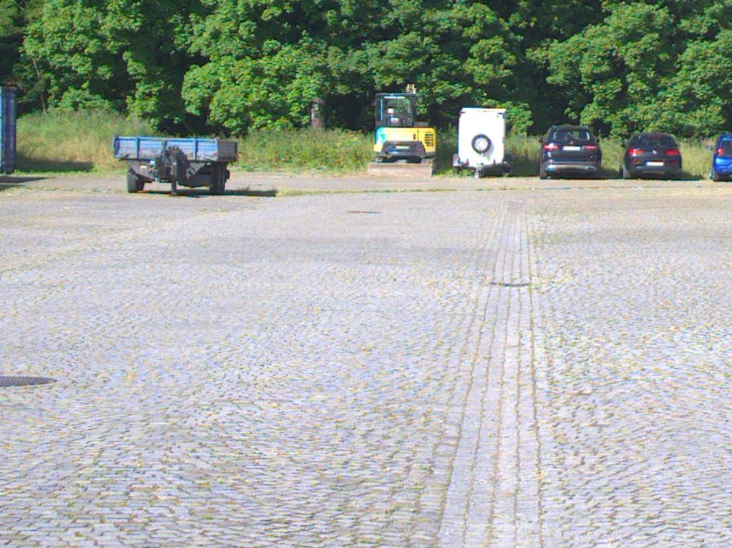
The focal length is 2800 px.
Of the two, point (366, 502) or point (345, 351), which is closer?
point (366, 502)

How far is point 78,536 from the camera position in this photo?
10502 millimetres

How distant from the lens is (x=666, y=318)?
22.5 meters

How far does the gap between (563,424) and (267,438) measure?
6.35 ft

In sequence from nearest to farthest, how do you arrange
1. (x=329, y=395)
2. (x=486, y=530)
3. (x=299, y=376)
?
(x=486, y=530) → (x=329, y=395) → (x=299, y=376)

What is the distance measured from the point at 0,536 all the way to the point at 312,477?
6.68ft

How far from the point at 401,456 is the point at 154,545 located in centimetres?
301

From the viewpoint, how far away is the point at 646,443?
1378 cm

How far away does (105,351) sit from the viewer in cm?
1921

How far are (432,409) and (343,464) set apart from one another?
2.74 meters

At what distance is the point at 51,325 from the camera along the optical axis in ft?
70.8

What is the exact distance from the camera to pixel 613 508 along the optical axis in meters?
11.5

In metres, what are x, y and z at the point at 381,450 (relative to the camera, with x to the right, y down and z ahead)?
(0.08, 0.84, 13.47)

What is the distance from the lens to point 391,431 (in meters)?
14.2

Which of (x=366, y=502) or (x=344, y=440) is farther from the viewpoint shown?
(x=344, y=440)

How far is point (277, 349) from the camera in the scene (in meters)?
19.3

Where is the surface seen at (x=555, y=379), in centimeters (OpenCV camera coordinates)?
(118, 65, 1739)

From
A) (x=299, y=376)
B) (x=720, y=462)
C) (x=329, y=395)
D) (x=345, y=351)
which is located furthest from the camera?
(x=345, y=351)

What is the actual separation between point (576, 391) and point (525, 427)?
1744mm

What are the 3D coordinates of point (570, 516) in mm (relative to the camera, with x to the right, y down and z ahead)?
(827, 978, 11352)

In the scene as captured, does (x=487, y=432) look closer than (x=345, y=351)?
Yes

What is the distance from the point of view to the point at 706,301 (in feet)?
81.1

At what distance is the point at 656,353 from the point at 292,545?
8.84 meters
